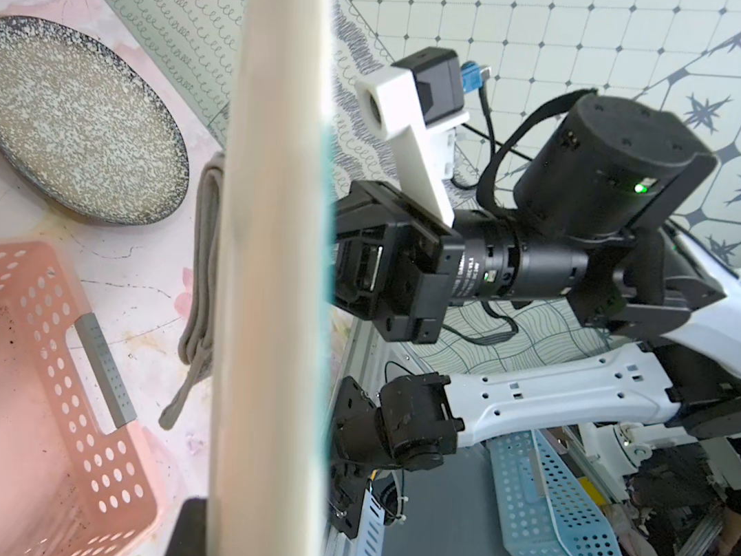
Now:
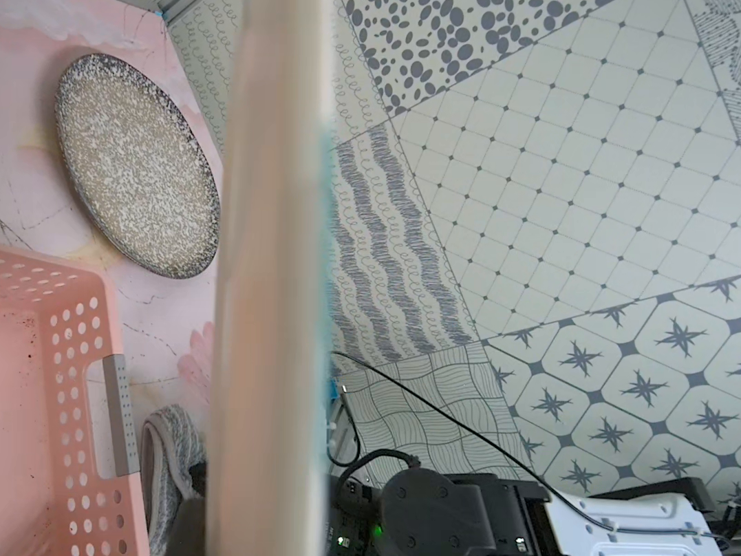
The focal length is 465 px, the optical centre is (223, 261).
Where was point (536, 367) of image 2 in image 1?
hidden
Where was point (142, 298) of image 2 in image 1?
[120, 253]
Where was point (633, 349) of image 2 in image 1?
hidden
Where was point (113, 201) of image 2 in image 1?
[62, 166]
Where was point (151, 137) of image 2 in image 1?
[88, 88]
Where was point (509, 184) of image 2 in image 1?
[480, 9]
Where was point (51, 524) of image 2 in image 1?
[75, 489]
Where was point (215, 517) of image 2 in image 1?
on the gripper
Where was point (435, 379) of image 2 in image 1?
hidden
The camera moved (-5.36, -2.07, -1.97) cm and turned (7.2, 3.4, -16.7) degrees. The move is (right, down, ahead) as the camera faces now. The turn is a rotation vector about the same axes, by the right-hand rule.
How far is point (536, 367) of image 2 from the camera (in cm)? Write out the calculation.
Same point in image 1: hidden, so can't triangulate
Estimated depth ≈ 70.2 cm
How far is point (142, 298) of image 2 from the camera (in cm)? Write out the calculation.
Same point in image 1: (120, 253)
Lens distortion: small
With the camera's turn undone = (120, 253) rotated by (-7.2, -3.4, 16.7) degrees = (89, 277)
Shift in x = 89 - 142 = -53 px
Pixels from centre = 89 - 223 = -134 px
Depth = (focal length · move right - pixels from centre · move ahead) / shift = (465 · (-5.36) - (-134) · (-1.97)) / (-53) = (-2492.4 - 263.98) / (-53) = -2756.38 / (-53) = 52.0 cm
